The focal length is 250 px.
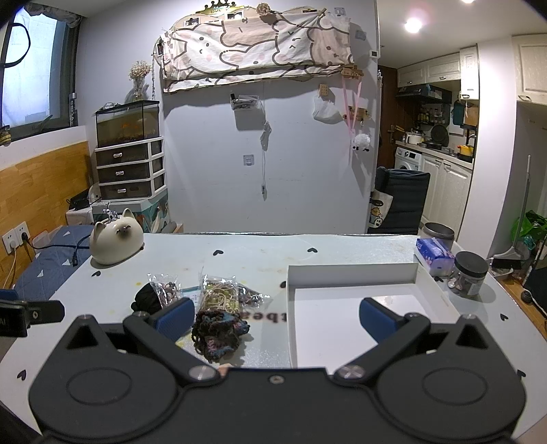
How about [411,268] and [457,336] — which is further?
[411,268]

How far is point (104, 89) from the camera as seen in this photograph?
1036 mm

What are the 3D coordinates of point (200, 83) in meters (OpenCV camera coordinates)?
(-0.388, -0.762, 1.046)

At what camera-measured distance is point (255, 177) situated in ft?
4.328

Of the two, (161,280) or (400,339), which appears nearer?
(400,339)

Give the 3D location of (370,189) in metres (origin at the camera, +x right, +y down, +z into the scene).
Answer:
(0.515, -0.270, 1.342)

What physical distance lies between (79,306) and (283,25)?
1.393m

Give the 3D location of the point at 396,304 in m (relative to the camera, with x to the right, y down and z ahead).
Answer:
(0.250, 0.142, 0.486)

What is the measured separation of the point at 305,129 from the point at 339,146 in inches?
7.60

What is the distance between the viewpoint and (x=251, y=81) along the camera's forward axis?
106.6cm

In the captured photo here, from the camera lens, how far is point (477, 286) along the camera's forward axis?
46.1 centimetres

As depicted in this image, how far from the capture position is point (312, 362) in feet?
1.216

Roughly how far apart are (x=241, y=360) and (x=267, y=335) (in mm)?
72

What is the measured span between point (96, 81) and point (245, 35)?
92.8 centimetres

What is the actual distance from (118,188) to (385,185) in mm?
1465

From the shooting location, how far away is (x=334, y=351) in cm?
38.6

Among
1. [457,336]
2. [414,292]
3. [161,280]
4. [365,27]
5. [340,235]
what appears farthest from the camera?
[365,27]

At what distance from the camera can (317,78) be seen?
107.3 centimetres

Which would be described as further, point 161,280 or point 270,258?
point 270,258

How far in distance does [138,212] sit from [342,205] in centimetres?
106.2

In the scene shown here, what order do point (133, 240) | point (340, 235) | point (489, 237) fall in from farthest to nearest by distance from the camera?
point (489, 237), point (340, 235), point (133, 240)

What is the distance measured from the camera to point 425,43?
1.522 meters

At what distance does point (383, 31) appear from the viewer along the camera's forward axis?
154.5cm
